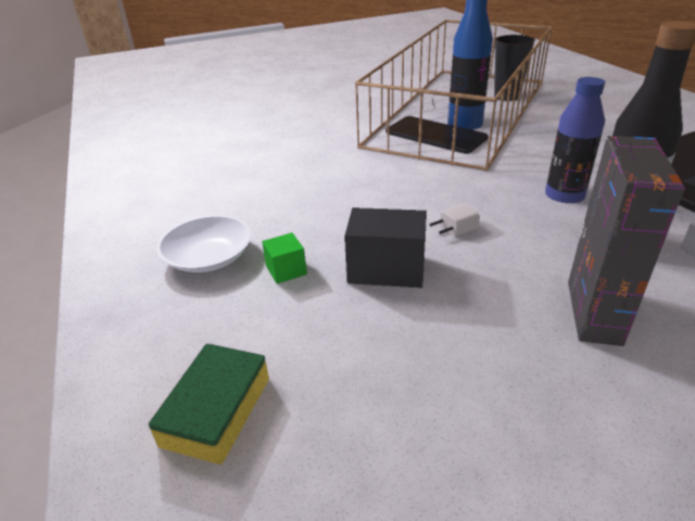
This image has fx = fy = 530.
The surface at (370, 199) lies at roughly 70.2 centimetres from the camera.
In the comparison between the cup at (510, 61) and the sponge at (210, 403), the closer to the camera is the sponge.
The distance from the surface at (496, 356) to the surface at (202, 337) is 27.5 centimetres.
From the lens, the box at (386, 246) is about 52.3 centimetres away.
